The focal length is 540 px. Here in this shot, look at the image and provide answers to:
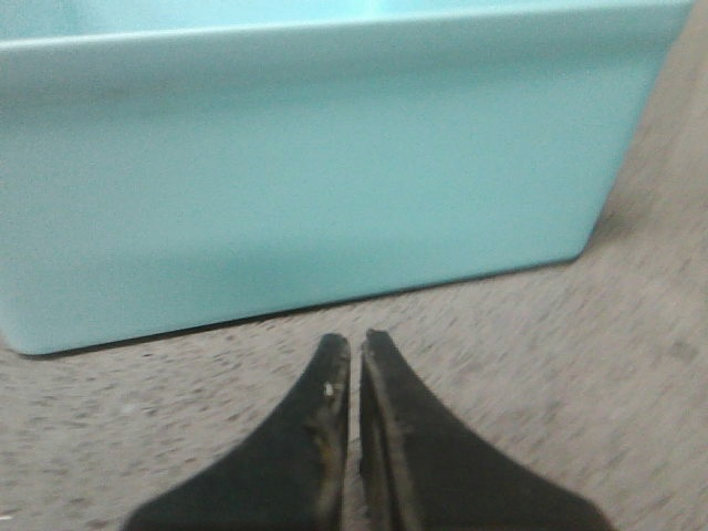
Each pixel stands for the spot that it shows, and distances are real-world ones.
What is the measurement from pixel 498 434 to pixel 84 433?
121 millimetres

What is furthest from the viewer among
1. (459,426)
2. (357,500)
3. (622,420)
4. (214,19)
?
(214,19)

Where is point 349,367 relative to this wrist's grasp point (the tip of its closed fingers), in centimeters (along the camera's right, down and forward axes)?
(-0.1, -1.2, -2.2)

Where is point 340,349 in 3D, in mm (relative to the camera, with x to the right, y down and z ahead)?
(-3, 20, 102)

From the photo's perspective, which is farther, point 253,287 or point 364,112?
point 253,287

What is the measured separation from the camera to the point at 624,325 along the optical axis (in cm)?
20.6

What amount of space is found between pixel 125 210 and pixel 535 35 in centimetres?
12.8

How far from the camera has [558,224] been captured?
21.3cm

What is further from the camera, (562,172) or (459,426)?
(562,172)

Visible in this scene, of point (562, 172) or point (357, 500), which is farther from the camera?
point (562, 172)

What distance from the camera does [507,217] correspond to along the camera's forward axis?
0.663 feet

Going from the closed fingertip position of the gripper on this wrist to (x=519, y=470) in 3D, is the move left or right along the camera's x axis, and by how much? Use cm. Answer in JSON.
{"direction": "right", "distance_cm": 1.9}

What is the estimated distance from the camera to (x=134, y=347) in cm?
18.8

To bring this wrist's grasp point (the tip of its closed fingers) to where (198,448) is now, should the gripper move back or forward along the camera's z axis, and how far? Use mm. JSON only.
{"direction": "forward", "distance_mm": 41}

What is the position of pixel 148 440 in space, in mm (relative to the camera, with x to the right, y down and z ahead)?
(-59, 57, 159)

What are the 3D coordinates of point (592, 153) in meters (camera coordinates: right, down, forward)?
(0.084, -0.032, 0.194)

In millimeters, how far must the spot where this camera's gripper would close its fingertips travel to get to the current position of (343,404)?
33

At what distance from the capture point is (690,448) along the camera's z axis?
0.163 meters

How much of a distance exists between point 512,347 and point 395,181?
73mm

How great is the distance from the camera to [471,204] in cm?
19.2

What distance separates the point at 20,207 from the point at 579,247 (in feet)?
0.653

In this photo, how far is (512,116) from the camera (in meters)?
0.174

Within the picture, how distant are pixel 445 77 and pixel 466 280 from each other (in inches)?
3.68

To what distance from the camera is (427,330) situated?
20.0 centimetres

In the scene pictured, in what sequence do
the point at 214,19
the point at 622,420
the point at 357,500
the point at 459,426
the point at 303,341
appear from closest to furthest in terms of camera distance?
the point at 459,426, the point at 357,500, the point at 622,420, the point at 303,341, the point at 214,19

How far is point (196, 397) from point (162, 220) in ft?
0.186

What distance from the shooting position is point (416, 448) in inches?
2.69
